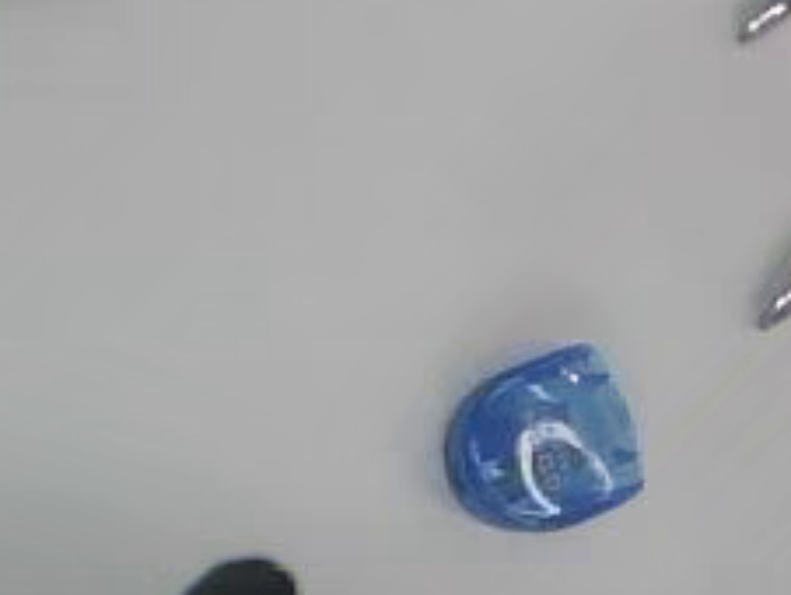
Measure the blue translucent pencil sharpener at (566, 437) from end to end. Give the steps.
Real span ≈ 4.0 cm
Endpoints: (454, 480), (627, 415)
Span in the image = √((627 − 454)² + (480 − 415)²) = 185 px
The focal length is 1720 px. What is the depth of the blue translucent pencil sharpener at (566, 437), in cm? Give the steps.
Depth = focal length × real span / span in the image = 1720 × 4.0 / 185 = 37.2 cm
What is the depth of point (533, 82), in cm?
39.6
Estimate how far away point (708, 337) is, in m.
0.400
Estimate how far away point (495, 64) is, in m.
0.393
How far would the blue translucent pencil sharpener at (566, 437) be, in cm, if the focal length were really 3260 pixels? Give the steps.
Depth = focal length × real span / span in the image = 3260 × 4.0 / 185 = 70.5 cm
